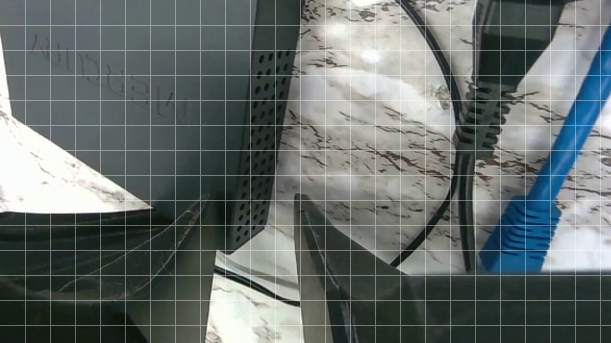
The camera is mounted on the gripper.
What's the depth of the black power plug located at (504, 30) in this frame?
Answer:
Around 0.084 m.
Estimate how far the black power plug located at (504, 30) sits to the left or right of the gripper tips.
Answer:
Should be 0.053 m to the right.
